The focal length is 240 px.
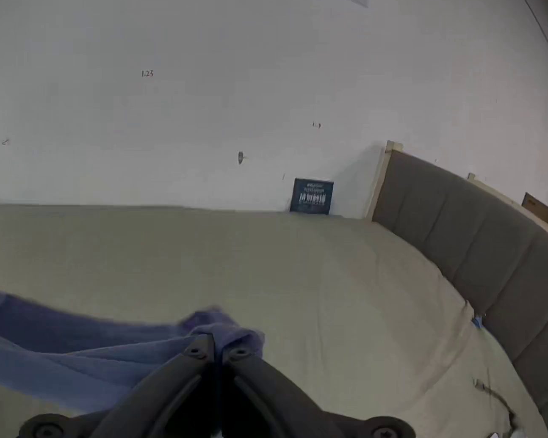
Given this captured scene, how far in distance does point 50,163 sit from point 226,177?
0.69m

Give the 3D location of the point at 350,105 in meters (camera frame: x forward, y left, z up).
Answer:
(0.851, -0.310, 0.434)

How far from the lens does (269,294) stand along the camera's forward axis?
0.47 meters

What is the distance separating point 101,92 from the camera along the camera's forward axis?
0.59 metres

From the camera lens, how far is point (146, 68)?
60.9cm

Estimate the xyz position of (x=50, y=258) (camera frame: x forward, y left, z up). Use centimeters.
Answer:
(39.0, 52.0, -9.0)

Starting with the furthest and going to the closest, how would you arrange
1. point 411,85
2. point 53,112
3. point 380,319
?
1. point 411,85
2. point 53,112
3. point 380,319

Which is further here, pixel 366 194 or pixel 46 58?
pixel 366 194

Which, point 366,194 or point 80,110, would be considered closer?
point 80,110

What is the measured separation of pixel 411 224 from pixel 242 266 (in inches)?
23.82

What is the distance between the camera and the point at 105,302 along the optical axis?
0.34 metres

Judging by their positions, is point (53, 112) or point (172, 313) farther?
point (53, 112)

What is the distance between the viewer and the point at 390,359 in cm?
35.8

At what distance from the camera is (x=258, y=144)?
0.83m

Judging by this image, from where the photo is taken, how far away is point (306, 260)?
0.62 m

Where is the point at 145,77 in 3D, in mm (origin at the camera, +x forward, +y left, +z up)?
(621, 389, 474)

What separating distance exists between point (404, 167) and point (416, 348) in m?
0.66

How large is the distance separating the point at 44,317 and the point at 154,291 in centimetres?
21.9

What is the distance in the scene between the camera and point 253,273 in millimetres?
528

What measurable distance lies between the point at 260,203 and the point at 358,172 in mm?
435

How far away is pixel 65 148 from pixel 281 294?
0.88m

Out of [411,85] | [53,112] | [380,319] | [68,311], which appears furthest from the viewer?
[411,85]

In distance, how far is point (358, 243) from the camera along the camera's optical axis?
0.75 metres
